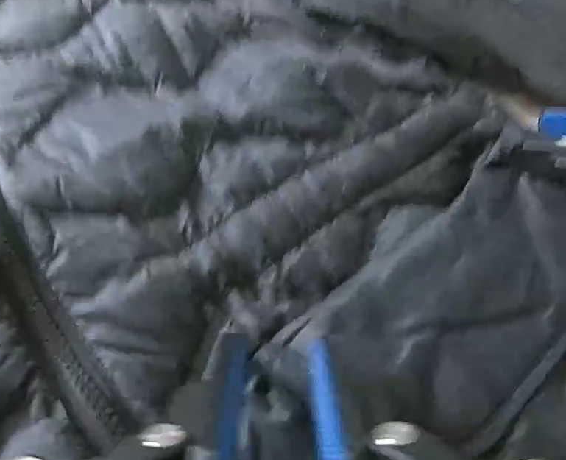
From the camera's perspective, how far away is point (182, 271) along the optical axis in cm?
14.8

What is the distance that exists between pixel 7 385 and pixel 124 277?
0.052 metres

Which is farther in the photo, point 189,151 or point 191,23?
point 191,23

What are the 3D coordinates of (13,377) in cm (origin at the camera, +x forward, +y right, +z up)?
(11.0, -7.8, -4.2)

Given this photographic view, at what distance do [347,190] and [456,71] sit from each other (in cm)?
16.5

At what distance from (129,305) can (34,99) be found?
10.7 centimetres

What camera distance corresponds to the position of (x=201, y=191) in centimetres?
16.6

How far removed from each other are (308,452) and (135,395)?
55 millimetres

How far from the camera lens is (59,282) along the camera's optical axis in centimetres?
13.3

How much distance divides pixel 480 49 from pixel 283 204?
23.1cm

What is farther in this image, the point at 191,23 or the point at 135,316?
the point at 191,23

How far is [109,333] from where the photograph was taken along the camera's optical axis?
5.11 inches

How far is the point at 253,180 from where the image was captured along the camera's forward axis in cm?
17.6

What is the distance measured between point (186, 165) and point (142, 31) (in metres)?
0.097

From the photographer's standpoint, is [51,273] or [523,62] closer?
[51,273]

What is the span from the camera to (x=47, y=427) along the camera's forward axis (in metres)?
0.106

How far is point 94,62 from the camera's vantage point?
0.194 meters

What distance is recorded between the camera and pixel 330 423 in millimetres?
85

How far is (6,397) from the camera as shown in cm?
10.5

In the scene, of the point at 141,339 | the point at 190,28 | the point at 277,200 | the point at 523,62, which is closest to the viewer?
the point at 141,339

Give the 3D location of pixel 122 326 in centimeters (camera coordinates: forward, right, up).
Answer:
(13.2, -5.0, -3.0)

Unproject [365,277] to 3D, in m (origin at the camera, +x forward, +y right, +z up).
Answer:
(0.166, 0.031, -0.017)

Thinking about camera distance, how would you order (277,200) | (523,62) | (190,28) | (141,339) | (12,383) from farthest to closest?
(523,62) > (190,28) > (277,200) > (141,339) > (12,383)
